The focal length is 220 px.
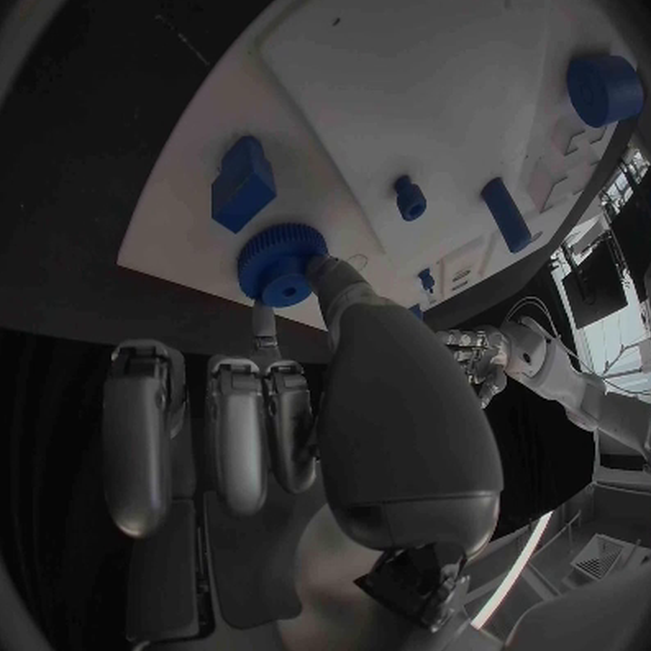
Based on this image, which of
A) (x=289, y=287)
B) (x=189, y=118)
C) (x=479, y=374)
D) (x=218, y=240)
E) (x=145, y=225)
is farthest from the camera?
(x=479, y=374)

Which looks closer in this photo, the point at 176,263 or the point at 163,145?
the point at 163,145

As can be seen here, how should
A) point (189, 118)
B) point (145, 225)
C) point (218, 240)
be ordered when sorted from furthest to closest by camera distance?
point (218, 240) → point (145, 225) → point (189, 118)

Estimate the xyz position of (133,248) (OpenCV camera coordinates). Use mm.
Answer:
(-103, -34, 88)

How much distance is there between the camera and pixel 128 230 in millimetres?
79

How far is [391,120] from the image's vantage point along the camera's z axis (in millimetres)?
68

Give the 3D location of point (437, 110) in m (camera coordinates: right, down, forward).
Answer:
(0.045, -0.068, 0.066)

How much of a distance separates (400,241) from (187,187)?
12.9 cm

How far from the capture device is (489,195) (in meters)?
0.107

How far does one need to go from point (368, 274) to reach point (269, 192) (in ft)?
0.465

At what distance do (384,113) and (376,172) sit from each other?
2.4cm

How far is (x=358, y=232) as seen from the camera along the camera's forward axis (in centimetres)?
14.3

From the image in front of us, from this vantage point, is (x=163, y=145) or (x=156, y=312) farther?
(x=156, y=312)

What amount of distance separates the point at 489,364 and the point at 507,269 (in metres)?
0.145

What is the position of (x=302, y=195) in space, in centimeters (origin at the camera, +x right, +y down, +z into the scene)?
(-1.1, -5.4, 10.6)

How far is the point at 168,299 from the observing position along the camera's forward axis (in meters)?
0.139

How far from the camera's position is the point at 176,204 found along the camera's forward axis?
0.082 m

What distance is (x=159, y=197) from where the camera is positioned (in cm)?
7.5

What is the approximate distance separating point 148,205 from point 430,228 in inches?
6.49

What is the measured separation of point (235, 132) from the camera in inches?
2.67

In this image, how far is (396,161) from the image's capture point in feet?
0.279

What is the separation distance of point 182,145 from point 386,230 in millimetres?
111
